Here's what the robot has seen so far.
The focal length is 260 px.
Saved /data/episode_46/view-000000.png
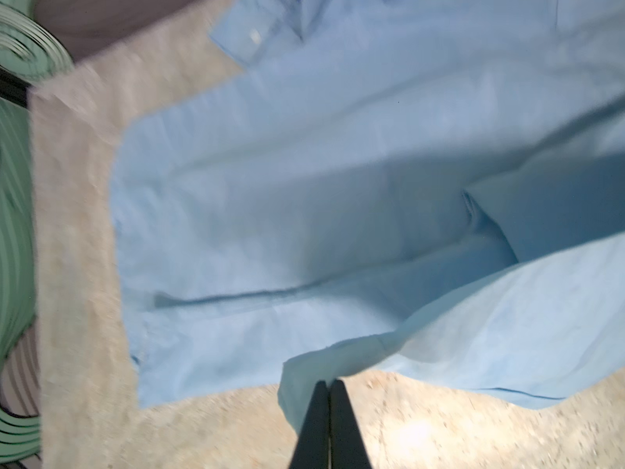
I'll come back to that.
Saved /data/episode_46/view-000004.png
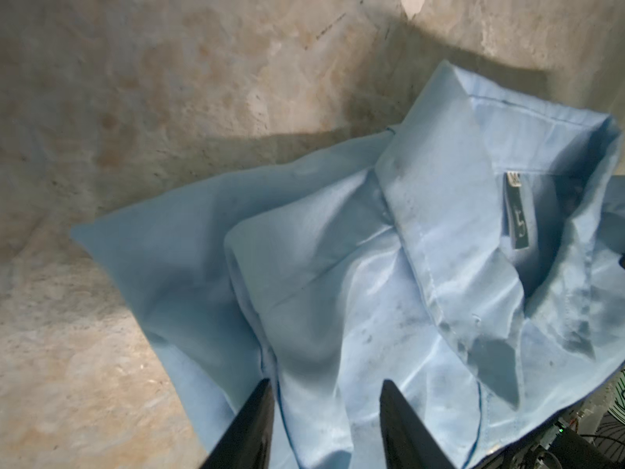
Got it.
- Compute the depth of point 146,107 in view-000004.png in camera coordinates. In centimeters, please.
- ~9.3 centimeters
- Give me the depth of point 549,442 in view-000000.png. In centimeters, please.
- ~20.5 centimeters
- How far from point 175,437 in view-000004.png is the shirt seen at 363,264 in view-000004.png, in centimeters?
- ~12.4 centimeters
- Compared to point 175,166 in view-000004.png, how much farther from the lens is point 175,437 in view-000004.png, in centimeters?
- ~3.0 centimeters
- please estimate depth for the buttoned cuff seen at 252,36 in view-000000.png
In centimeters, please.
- ~34.5 centimeters
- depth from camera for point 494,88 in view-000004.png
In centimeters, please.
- ~11.1 centimeters
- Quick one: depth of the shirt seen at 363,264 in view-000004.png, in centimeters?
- ~9.8 centimeters
